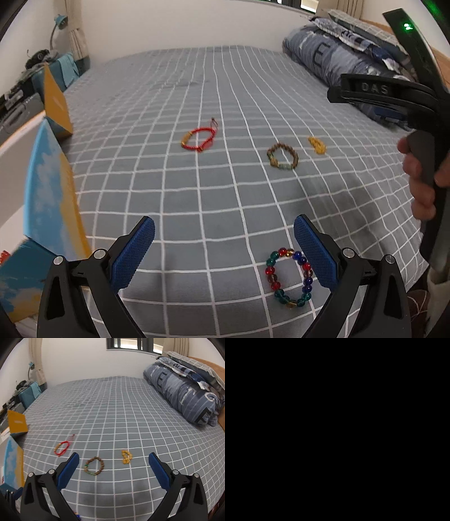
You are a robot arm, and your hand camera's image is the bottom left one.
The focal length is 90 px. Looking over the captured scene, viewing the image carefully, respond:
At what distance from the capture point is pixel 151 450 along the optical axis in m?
0.279

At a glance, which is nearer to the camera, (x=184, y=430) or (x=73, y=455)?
(x=73, y=455)

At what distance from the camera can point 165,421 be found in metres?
0.407

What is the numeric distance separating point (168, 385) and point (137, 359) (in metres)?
0.599

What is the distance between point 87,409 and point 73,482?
0.424m

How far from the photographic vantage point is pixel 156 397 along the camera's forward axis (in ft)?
2.179

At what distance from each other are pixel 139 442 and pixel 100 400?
1.409 feet

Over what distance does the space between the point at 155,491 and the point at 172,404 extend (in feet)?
2.035

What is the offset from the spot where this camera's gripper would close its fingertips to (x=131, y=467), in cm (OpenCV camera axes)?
(4.7, 7.5, 11.0)

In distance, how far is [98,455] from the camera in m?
0.268

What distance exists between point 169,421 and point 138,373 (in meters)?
0.842

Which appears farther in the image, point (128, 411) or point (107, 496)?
point (128, 411)

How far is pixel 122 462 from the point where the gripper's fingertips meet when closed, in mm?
141

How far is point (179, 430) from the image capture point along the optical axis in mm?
341

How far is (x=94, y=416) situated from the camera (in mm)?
450

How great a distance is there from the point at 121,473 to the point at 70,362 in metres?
1.280

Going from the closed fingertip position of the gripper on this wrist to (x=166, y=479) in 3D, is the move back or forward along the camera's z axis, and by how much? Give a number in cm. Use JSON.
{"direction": "back", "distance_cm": 6.9}

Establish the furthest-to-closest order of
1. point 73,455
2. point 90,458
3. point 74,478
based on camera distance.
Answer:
point 90,458 → point 74,478 → point 73,455

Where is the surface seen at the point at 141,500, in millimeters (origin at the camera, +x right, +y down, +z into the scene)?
(70, 188, 163)

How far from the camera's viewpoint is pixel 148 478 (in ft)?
0.682

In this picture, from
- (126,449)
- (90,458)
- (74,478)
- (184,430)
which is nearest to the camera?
(74,478)

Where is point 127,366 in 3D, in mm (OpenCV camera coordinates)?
(152, -777, 857)

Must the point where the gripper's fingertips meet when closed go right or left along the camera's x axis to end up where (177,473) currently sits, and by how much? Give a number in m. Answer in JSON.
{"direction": "right", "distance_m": 0.058}

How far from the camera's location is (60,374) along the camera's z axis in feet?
2.805

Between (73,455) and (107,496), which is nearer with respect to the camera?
(73,455)

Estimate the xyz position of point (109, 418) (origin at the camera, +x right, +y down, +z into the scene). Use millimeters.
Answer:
(-28, -57, 432)

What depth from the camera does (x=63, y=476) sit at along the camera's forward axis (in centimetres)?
6.5
